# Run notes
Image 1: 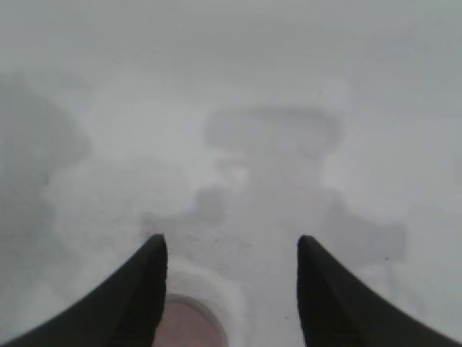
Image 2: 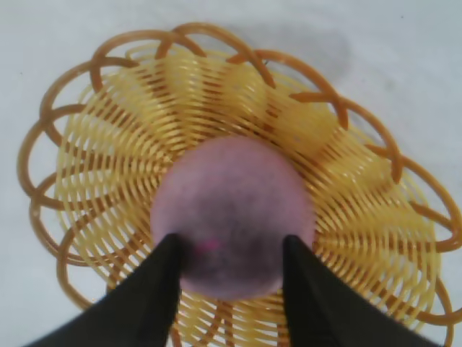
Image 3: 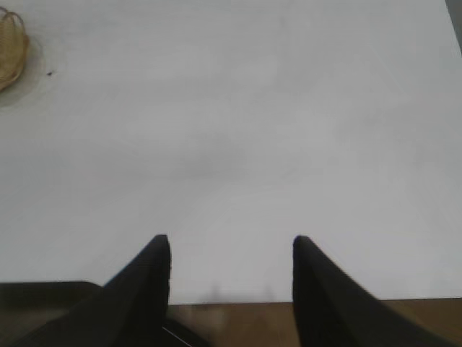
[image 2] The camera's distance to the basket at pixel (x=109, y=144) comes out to 156 millimetres.
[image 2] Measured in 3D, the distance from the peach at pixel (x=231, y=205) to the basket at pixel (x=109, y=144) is 66 millimetres.
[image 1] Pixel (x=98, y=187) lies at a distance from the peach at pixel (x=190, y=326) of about 106 millimetres.
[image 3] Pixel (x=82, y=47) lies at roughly 430 millimetres from the camera.
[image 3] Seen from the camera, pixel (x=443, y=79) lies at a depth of 421 millimetres.
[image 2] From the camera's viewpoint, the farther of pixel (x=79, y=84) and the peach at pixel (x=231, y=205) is pixel (x=79, y=84).
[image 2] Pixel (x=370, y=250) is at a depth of 149 millimetres.
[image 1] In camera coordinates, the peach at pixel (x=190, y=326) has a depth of 214 millimetres.
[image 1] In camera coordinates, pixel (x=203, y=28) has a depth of 242 millimetres.
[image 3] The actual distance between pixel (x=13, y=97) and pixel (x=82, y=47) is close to 93 millimetres.
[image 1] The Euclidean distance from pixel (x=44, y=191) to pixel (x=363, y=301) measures 228 millimetres.
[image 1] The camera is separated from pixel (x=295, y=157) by 231 millimetres.
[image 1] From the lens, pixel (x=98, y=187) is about 245 millimetres away.
